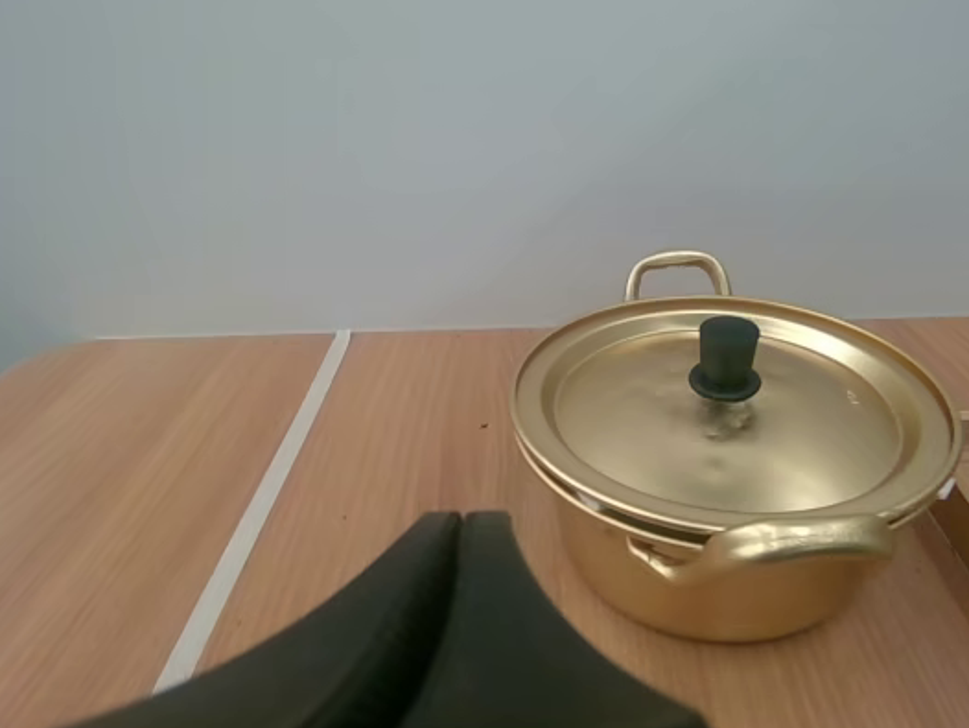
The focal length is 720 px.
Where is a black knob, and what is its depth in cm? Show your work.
Pixel: (724, 375)
Edges: (724, 317), (724, 400)
Apparent size = 400 - 317 = 83 px
Actual size ≈ 3.2 cm
Depth = focal length × actual size / apparent size = 720 × 3.2 / 83 = 27.8 cm
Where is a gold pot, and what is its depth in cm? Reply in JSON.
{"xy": [735, 448], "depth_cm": 25.9}
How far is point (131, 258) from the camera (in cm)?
47.4
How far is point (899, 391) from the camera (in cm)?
28.8
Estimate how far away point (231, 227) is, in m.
0.462
